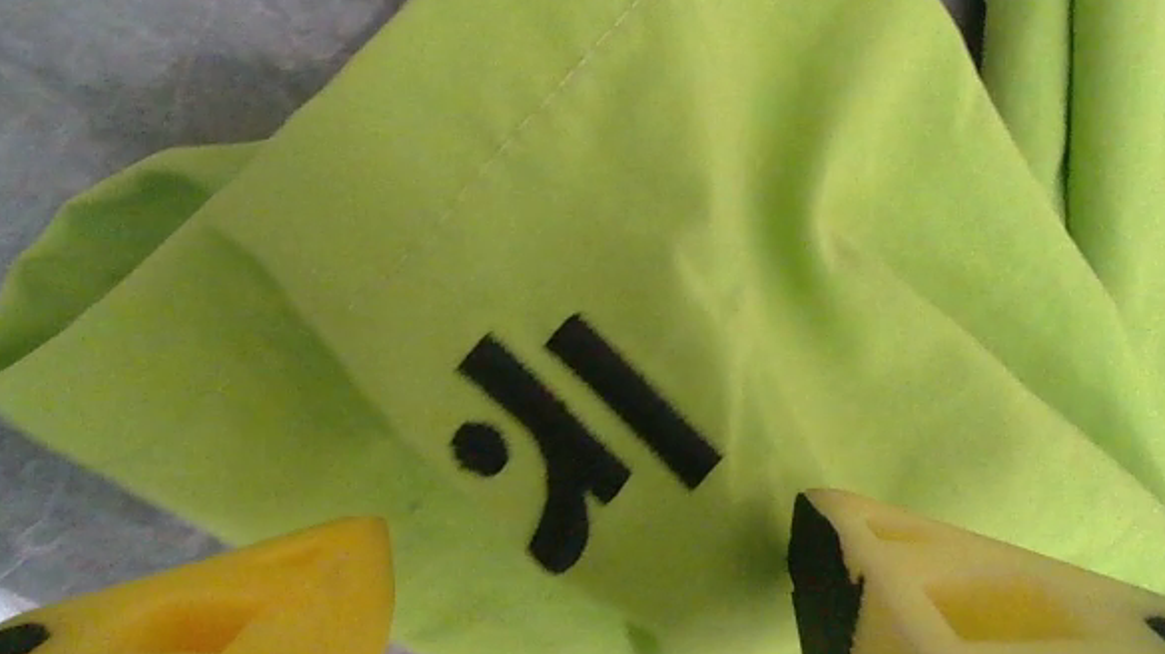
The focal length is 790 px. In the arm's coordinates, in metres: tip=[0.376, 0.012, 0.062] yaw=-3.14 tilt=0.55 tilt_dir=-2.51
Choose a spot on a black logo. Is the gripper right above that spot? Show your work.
Black logo: pixel (571, 431)
Spot straight below the gripper: (553, 497)
Error right in the picture ≈ 0.003 m
Error up in the picture ≈ 0.009 m
Picture right, in the arm's axes = (cos(yaw), sin(yaw)) = (cos(-3.14), sin(-3.14)) = (-1.000, -0.002)
Picture up, in the arm's axes = (-sin(yaw), cos(yaw)) = (0.002, -1.000)
Move = error right × picture right + error up × picture up = 0.003 × (-1.000, -0.002) + 0.009 × (0.002, -1.000) = (-0.003, -0.009) m
Target = tip + move = (0.376, 0.012) + (-0.003, -0.009) = (0.373, 0.003) m
Distance to move = √((-0.003)² + (-0.009)²) = 0.009 m
Lined up (within 0.02 m)? 0.009 < 0.02, so yes
